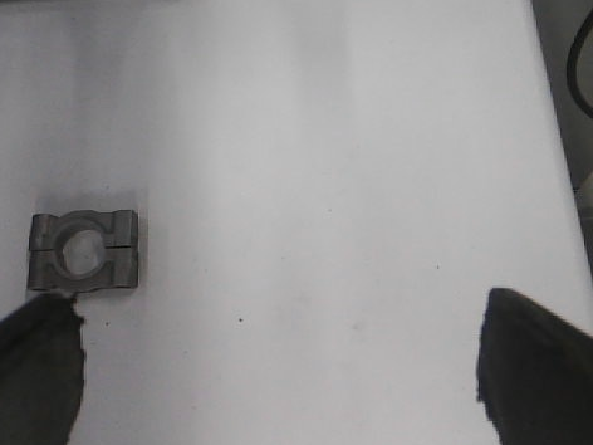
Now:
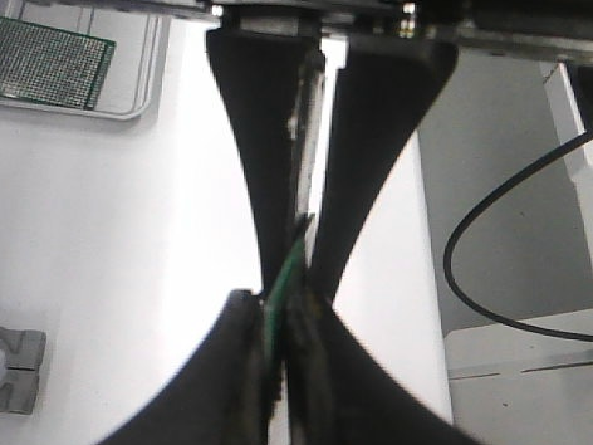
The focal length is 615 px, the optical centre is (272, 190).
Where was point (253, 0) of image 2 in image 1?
moved
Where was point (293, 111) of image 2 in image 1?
moved
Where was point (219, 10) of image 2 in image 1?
moved
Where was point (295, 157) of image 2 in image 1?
moved
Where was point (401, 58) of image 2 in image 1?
moved
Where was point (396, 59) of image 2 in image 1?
moved
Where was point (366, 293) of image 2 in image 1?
[468, 122]
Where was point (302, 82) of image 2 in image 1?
moved
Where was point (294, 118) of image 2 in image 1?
moved
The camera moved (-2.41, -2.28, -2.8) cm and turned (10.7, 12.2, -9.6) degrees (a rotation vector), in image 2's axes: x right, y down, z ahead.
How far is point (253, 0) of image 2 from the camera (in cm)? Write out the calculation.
In image 1: it moved, so can't triangulate
Depth by eye ≈ 12.2 cm
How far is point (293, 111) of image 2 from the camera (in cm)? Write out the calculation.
In image 1: it moved, so can't triangulate
Depth by eye ≈ 12.8 cm
